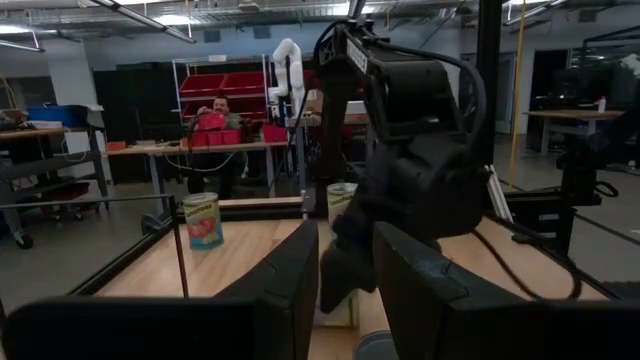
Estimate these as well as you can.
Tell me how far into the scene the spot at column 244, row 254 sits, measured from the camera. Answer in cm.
approximately 60.2cm

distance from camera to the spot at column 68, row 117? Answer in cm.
approximately 322.6cm

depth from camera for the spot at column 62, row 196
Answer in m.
approximately 3.479m

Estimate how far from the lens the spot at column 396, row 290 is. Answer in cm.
approximately 8.3cm

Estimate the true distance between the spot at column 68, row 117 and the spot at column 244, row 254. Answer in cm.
approximately 365.0cm

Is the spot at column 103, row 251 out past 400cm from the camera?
no

